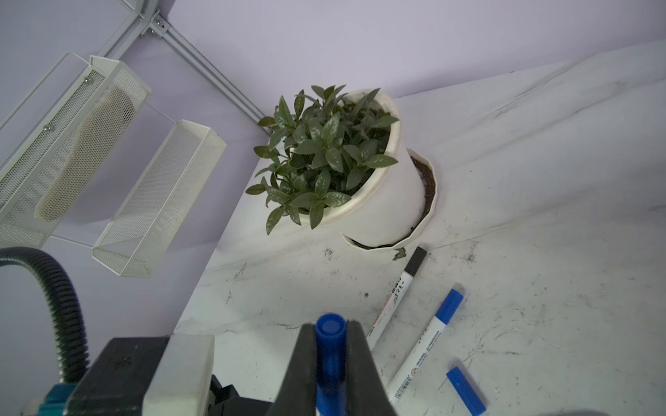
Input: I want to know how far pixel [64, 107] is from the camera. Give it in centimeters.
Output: 45.9
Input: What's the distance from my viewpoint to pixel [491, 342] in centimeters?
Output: 22.4
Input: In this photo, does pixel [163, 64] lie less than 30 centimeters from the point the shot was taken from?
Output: no
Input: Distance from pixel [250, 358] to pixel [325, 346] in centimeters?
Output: 40.5
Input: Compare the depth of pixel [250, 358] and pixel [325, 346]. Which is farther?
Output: pixel [250, 358]
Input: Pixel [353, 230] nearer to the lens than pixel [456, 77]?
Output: yes
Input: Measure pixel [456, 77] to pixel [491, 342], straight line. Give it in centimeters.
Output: 35.3
